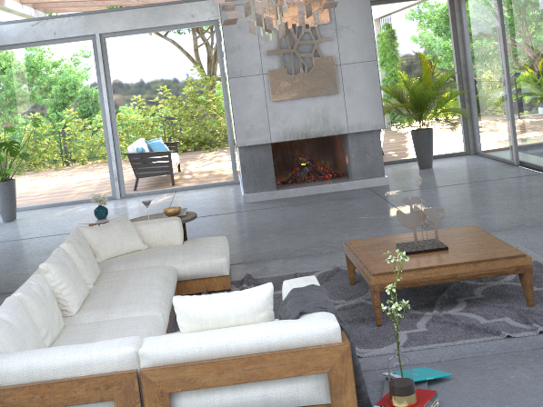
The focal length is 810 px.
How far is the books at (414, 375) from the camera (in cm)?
422.4
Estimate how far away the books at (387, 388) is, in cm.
412.4
